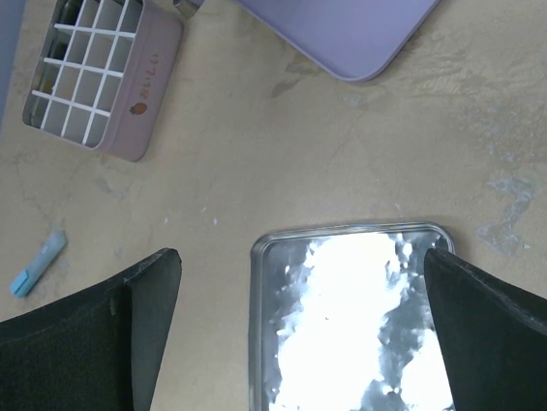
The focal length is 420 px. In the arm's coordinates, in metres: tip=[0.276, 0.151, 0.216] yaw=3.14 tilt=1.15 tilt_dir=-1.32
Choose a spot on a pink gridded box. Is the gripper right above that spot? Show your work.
Pink gridded box: pixel (114, 37)
Going straight down, the gripper lands at: (435, 276)
Error right in the picture ~ -0.326 m
Error up in the picture ~ 0.272 m
Picture right, in the arm's axes = (cos(yaw), sin(yaw)) = (cos(3.14), sin(3.14)) = (-1.000, 0.002)
Picture up, in the arm's axes = (-sin(yaw), cos(yaw)) = (-0.002, -1.000)
Move = error right * picture right + error up * picture up = -0.326 * (-1.000, 0.002) + 0.272 * (-0.002, -1.000) = (0.325, -0.273) m
Goal = tip + move = (0.276, 0.151) + (0.325, -0.273) = (0.601, -0.122) m
Length of the move = sqrt(0.325**2 + (-0.273)**2) = 0.424 m
Lined up (within 0.02 m)? 0.424 >= 0.02, so no
